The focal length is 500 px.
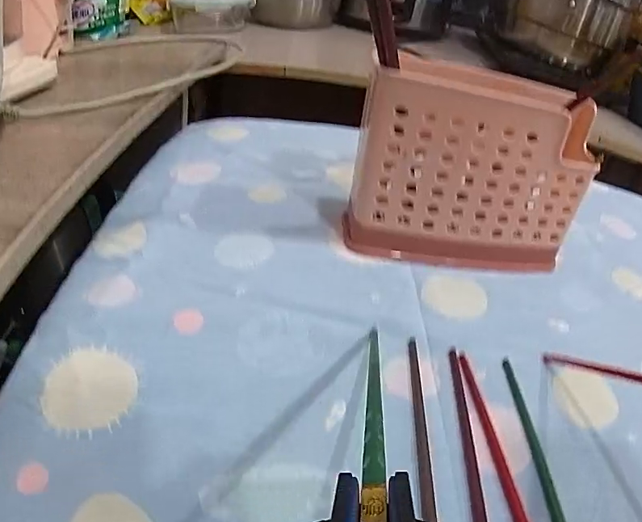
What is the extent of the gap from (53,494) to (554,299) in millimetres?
380

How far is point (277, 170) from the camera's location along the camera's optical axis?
485mm

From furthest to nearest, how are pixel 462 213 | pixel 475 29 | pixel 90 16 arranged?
1. pixel 475 29
2. pixel 90 16
3. pixel 462 213

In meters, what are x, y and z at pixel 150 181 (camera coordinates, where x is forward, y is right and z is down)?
(0.451, -0.161, -0.080)

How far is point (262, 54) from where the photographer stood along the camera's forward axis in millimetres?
709

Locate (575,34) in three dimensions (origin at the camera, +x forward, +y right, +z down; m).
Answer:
(0.771, 0.448, -0.447)

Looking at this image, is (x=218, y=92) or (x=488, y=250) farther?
(x=218, y=92)

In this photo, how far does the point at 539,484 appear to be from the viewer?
0.239m

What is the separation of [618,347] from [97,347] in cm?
37.8

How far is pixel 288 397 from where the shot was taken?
0.903ft

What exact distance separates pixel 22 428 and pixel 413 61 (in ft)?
1.176

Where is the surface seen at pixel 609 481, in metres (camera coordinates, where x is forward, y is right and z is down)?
(0.241, 0.174, 0.128)

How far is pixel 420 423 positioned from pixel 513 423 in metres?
0.060

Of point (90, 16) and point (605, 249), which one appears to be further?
point (90, 16)

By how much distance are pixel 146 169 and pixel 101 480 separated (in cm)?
32.7

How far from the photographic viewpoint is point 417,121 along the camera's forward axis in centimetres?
32.4

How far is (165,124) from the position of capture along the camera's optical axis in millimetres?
610

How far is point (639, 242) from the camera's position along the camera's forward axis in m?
0.481

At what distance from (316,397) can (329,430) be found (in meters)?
0.023

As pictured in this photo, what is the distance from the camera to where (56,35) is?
582 mm

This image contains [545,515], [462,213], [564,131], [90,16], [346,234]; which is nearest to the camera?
[545,515]

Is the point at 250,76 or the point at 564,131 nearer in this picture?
the point at 564,131

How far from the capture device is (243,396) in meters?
0.273
